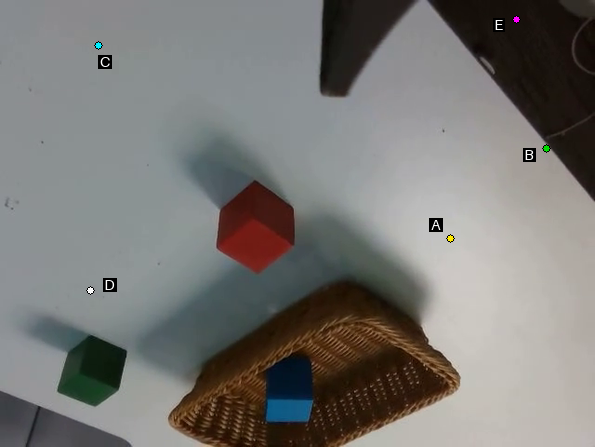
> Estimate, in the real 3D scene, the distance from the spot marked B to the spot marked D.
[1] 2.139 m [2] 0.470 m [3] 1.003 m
2
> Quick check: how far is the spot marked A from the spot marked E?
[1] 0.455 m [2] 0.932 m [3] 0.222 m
2
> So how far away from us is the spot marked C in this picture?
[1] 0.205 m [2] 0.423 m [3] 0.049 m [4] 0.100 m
2
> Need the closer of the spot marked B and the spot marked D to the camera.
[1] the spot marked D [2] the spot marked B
2
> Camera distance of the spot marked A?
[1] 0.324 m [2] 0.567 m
2
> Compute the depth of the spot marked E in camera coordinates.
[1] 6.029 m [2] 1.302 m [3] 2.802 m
2
